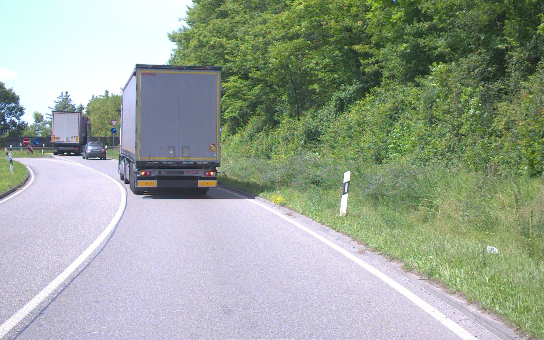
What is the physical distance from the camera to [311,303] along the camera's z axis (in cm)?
951

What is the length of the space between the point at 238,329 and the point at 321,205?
1299 cm

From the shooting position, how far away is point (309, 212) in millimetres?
21604

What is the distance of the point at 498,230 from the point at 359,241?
2371mm

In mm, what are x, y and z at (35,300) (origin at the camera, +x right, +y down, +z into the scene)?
(-2340, 1325, 9695)

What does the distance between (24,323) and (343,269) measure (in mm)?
4903

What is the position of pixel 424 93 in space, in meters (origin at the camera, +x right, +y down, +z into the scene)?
(4.36, -2.06, 27.42)

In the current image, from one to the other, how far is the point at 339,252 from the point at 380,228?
2074mm

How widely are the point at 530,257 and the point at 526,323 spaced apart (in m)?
4.40

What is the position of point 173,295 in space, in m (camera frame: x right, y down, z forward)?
(-1.01, 1.35, 10.23)

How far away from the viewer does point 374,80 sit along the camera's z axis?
1532 inches

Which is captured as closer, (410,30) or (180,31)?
(410,30)

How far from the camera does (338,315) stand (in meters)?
8.98

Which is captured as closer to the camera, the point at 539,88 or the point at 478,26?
the point at 539,88

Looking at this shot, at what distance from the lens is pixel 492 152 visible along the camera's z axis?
68.8 feet

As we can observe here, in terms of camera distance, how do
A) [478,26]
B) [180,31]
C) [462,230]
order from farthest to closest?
1. [180,31]
2. [478,26]
3. [462,230]

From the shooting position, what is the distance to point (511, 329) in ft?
26.0

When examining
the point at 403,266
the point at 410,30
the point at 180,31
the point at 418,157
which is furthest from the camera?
the point at 180,31

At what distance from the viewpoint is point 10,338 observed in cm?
786

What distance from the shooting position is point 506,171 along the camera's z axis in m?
19.6

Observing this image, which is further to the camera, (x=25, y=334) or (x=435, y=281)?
(x=435, y=281)

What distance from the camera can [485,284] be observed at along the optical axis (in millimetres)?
9409

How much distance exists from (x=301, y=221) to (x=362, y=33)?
19.3 meters
